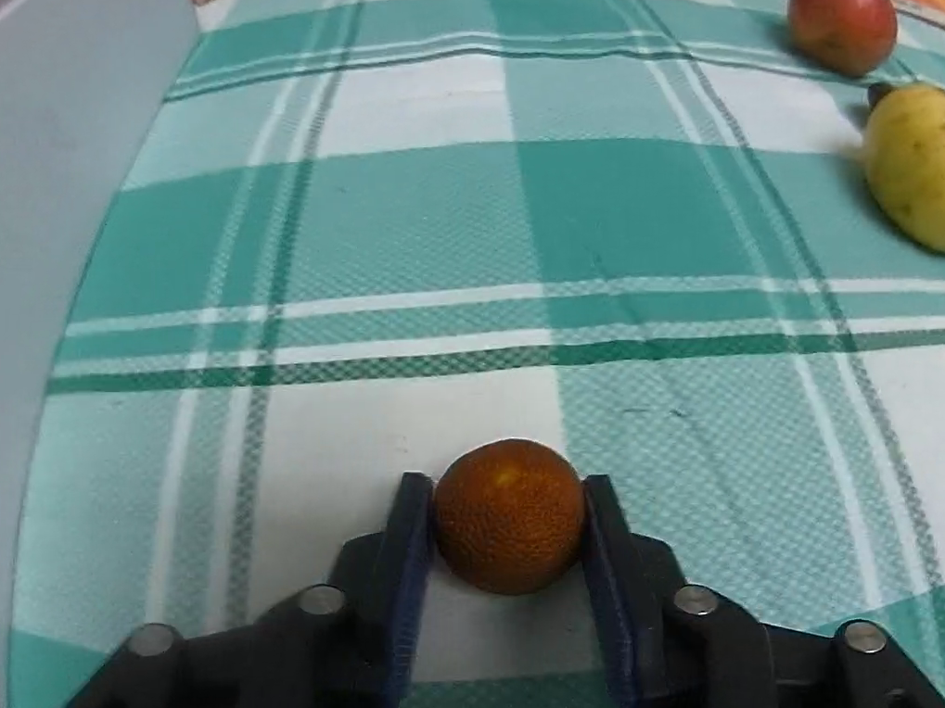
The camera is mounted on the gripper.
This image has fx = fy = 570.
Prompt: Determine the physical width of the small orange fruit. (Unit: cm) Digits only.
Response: 2.9

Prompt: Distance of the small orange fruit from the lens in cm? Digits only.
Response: 9.9

